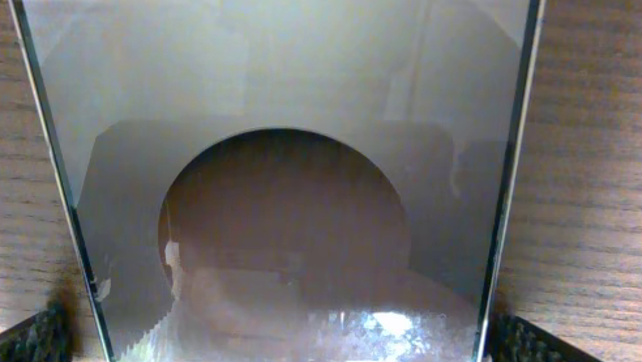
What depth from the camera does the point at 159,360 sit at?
93mm

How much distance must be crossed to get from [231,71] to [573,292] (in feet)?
0.275

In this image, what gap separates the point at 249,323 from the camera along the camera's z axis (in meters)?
0.091

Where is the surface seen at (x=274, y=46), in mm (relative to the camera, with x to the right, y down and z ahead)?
(-8, -22, 69)

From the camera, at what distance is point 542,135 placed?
0.263 ft

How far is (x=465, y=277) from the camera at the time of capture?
89 mm

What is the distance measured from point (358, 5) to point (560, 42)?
0.115 ft

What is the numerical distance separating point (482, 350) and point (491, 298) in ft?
0.046

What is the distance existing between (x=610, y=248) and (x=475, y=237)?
0.095 feet

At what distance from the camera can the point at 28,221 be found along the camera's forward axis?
0.081 m

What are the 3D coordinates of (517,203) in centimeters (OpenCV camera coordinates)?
(3.8, 0.4, 8.5)

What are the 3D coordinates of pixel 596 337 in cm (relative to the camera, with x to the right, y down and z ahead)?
(6.2, 3.5, 9.9)

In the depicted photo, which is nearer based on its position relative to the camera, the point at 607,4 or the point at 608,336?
the point at 607,4

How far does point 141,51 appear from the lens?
0.068m

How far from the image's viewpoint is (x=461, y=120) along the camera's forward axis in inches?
3.01

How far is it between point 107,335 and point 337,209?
5.9cm

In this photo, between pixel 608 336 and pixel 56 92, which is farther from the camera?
pixel 608 336

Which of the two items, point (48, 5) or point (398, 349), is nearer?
point (48, 5)

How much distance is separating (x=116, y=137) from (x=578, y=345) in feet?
0.356

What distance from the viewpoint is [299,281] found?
0.288 ft

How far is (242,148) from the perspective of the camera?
7.6 cm
